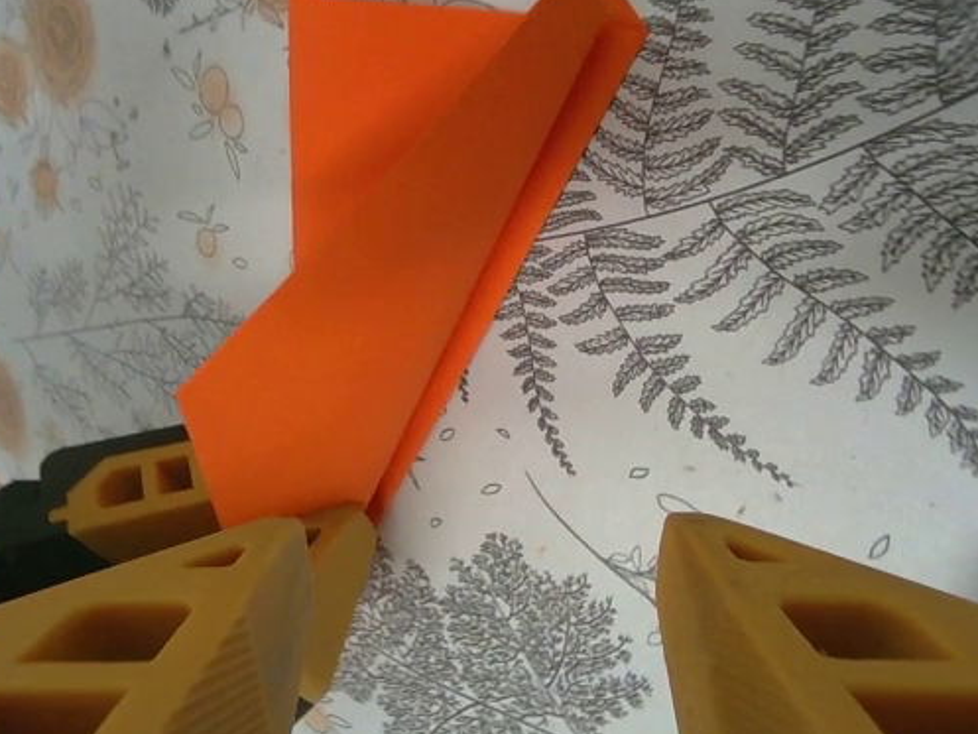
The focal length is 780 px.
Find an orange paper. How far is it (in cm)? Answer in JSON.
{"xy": [424, 272], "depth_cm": 13.9}
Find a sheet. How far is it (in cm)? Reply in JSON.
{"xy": [803, 311], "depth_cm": 12.4}
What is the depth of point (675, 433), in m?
0.142
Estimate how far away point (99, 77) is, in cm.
23.0
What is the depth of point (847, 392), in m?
0.122
